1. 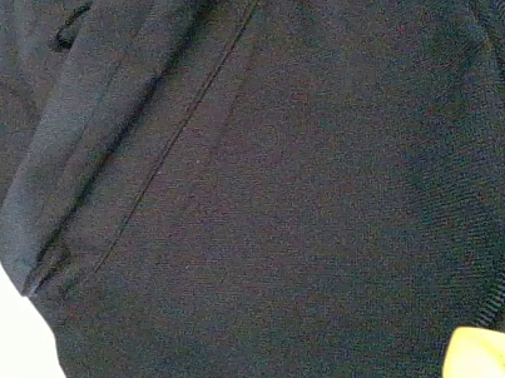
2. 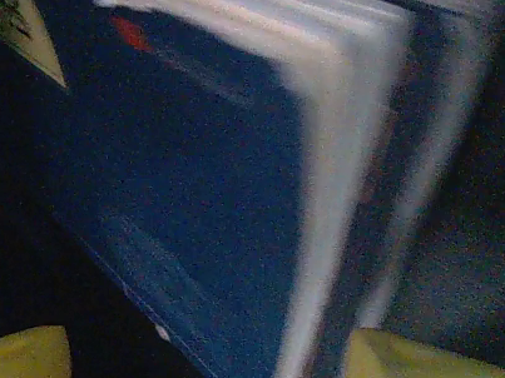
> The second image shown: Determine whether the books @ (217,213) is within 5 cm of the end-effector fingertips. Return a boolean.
true
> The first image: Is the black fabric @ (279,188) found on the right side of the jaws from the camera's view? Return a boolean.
true
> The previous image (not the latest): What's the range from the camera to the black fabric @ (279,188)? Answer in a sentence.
The black fabric @ (279,188) sits about 21 cm away.
